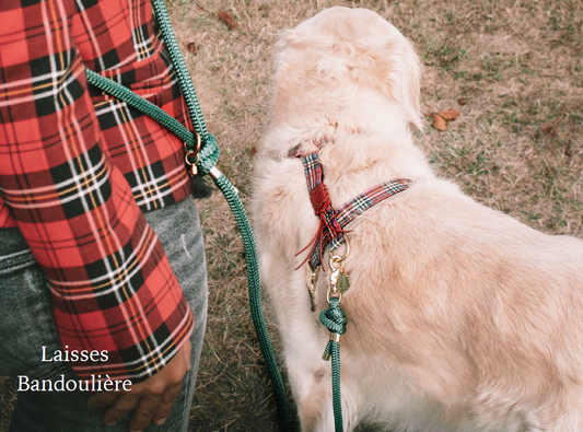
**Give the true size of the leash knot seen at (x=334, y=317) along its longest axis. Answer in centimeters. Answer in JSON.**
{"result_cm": 4.5}

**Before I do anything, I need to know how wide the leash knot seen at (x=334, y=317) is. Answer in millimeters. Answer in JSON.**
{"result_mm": 31}

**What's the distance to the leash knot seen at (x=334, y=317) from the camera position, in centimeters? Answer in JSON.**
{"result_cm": 72.6}

